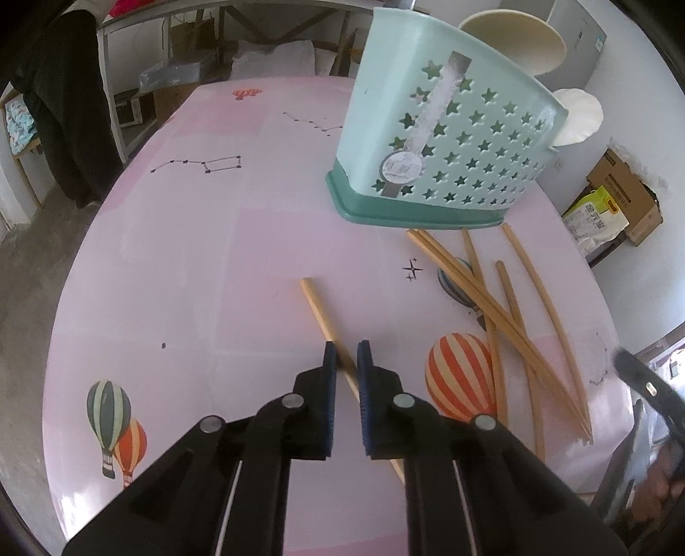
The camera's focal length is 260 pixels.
The camera depth at the spot at pixel (x=266, y=288) is 5 inches.
The camera depth at the spot at pixel (x=386, y=147) is 5 inches.
The camera depth at the spot at pixel (x=173, y=408) is 4 inches.
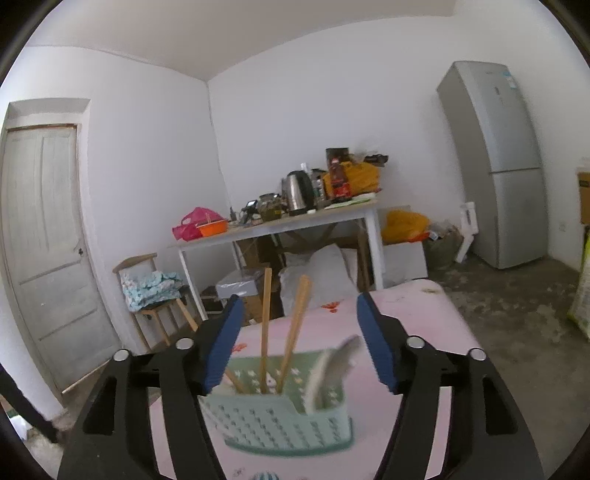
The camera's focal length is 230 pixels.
The camera depth at the spot at pixel (x=424, y=99) is 61 inches.
The camera depth at the spot at pixel (x=486, y=237) is 53 inches.
The camera depth at the spot at pixel (x=135, y=270) is 52 inches.
